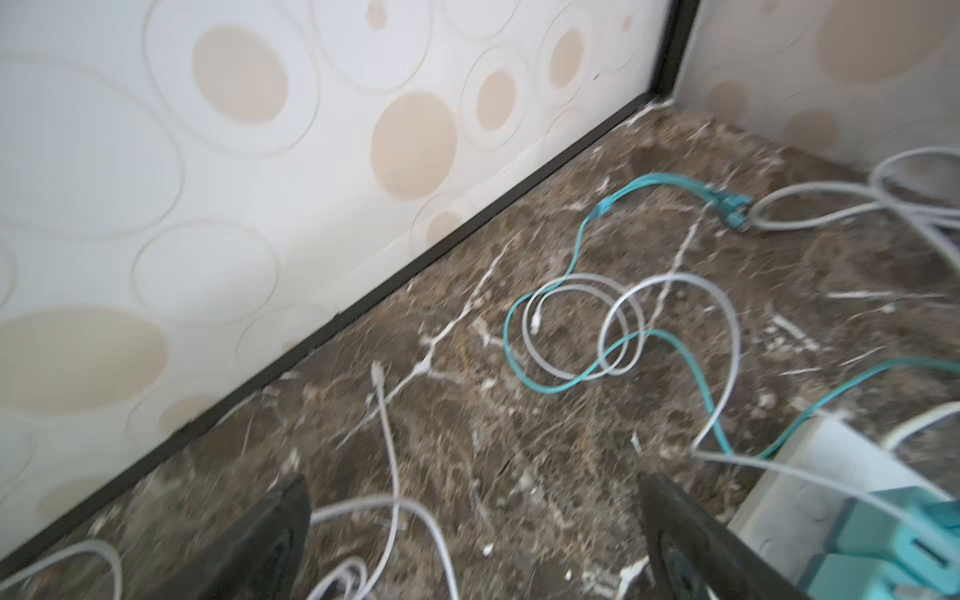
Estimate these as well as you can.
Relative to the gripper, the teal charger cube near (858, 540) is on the right.
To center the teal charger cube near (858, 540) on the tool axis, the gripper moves 0.203 m to the right and 0.098 m down.
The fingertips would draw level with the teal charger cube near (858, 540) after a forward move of 0.041 m.
